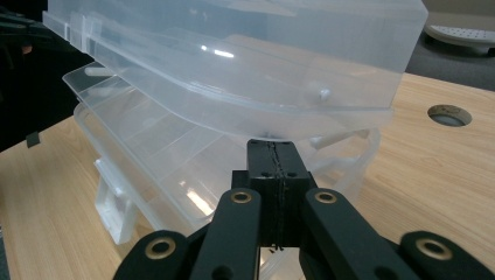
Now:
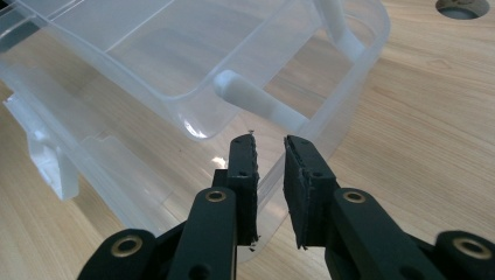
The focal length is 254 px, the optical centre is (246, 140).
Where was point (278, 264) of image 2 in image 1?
out of view
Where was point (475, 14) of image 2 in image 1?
[462, 121]
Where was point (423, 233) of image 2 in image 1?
out of view
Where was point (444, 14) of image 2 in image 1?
[435, 120]
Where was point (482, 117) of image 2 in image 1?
[470, 211]
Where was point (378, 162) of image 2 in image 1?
hidden
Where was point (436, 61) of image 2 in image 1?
[429, 158]
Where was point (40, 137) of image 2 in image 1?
[119, 192]
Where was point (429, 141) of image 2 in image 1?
[423, 227]
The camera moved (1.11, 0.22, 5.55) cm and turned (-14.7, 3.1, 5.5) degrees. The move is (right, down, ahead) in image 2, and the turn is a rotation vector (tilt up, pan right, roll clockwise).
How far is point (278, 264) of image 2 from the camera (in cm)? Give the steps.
In image 1: out of view, so can't triangulate
Depth by eye ≈ 18.1 cm
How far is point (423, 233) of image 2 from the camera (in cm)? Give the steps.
In image 1: out of view, so can't triangulate
Depth by eye ≈ 17.4 cm
